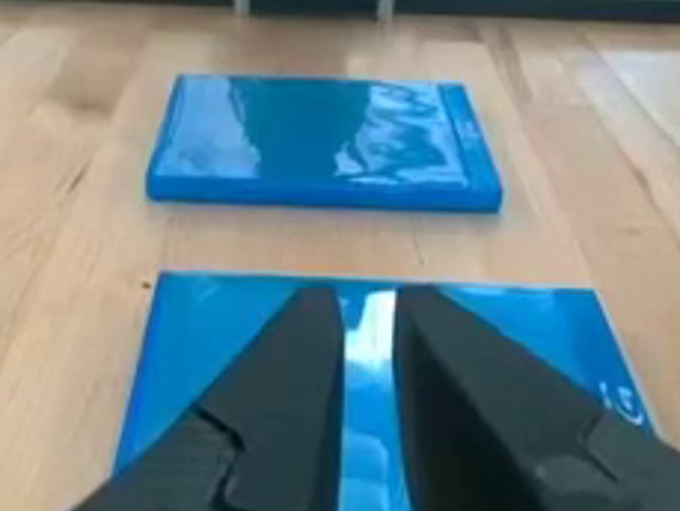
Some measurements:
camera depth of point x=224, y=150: 483 mm
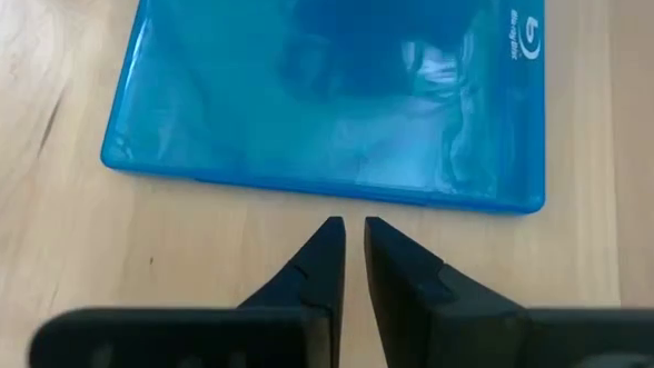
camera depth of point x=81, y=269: 144 mm
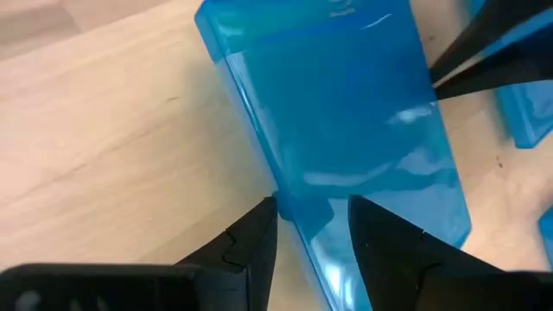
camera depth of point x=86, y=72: 121 mm
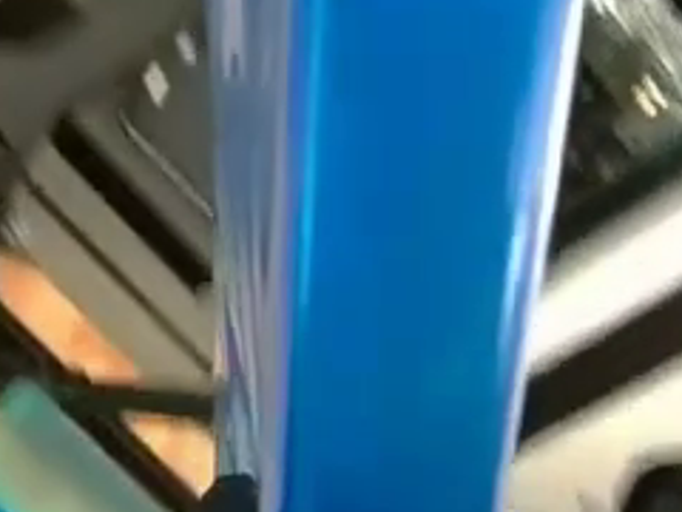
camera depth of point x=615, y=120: 3743 mm
